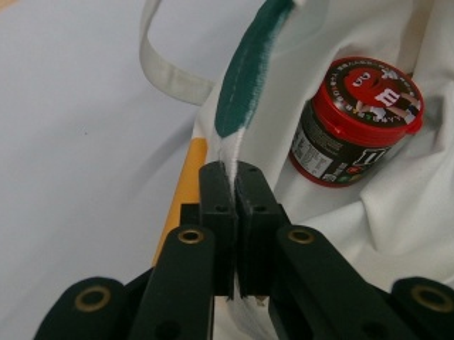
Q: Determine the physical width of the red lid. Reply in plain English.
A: Around 63 millimeters across.
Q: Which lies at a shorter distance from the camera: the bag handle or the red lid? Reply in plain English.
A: It's the red lid.
